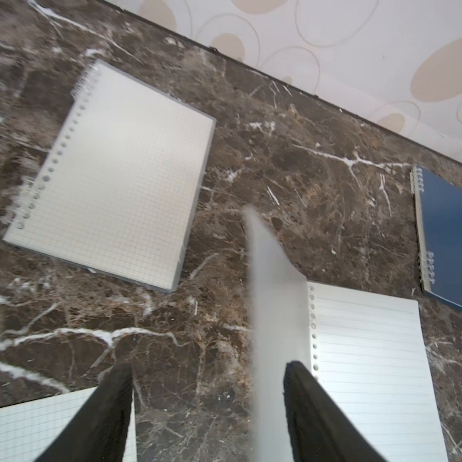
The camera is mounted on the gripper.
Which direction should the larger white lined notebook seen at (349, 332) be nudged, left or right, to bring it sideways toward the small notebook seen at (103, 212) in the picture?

Left.

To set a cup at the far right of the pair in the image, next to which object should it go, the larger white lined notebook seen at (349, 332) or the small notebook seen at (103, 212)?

The larger white lined notebook.

